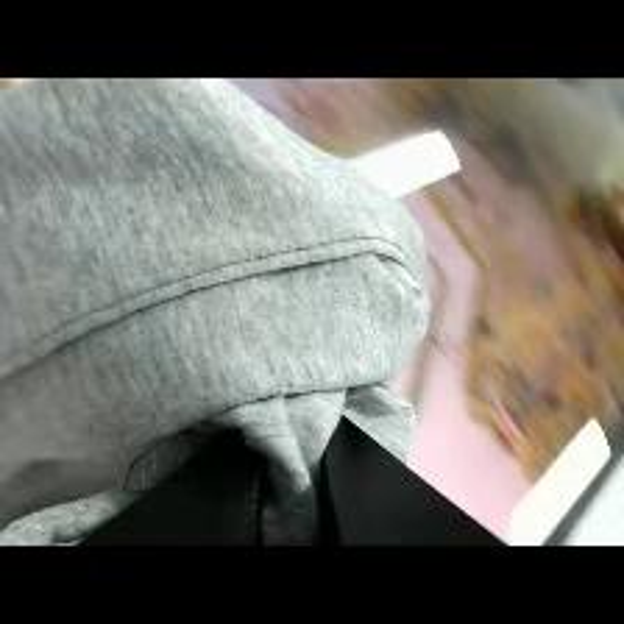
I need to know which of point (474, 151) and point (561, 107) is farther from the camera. point (561, 107)
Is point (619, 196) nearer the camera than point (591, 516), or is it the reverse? point (591, 516)
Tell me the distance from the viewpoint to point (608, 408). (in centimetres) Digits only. 77.7
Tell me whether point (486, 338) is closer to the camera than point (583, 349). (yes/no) yes
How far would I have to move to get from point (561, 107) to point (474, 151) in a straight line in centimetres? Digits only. 22.0
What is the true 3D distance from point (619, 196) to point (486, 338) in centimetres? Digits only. 35.2
